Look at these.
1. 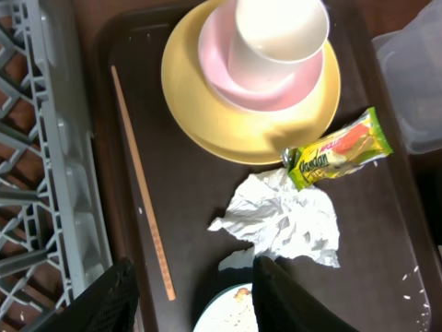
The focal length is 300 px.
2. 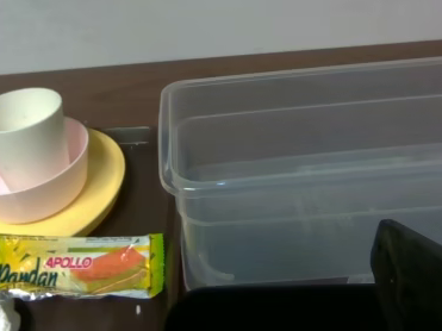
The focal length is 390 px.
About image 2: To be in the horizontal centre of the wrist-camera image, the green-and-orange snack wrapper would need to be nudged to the right.
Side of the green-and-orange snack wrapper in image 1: right.
